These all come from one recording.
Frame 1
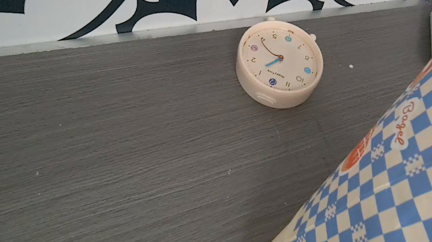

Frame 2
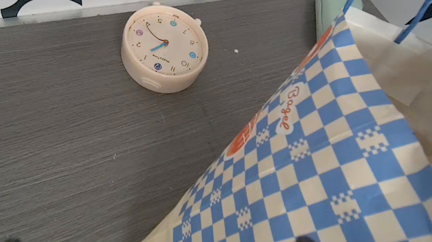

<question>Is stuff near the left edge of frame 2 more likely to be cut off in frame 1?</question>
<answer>no</answer>
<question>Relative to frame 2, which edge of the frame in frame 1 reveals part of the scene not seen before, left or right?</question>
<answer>left</answer>
